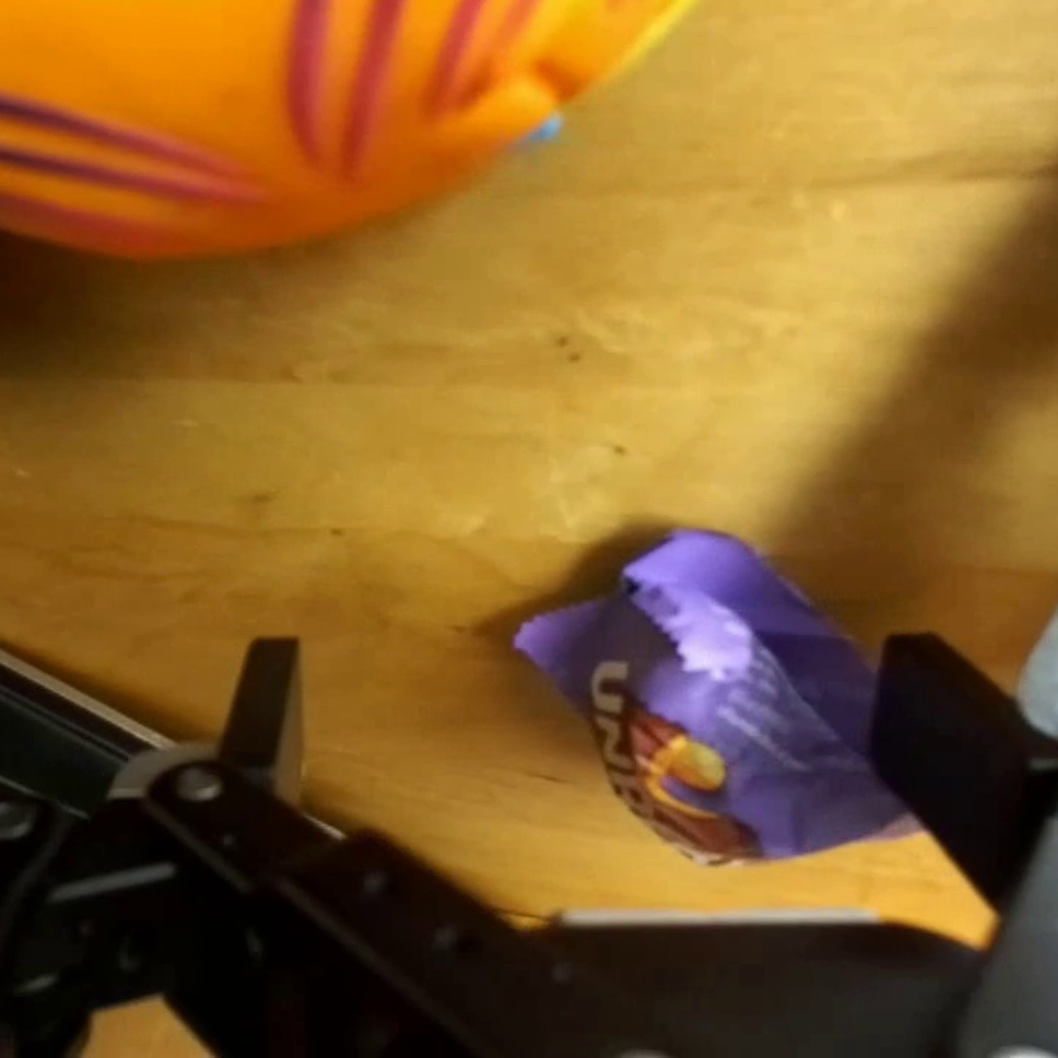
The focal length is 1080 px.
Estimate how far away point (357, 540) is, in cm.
18.6
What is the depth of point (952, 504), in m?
0.145
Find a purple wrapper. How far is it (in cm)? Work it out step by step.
Position in the image: (716, 681)
Opposite edges: (630, 563), (825, 848)
Span in pixels = √((825 − 630)² + (848 − 563)²) = 345 px
Actual span ≈ 5.0 cm
Depth = focal length × actual span ÷ span in pixels = 1080 × 5.0 ÷ 345 = 15.7 cm
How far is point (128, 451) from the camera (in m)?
0.185
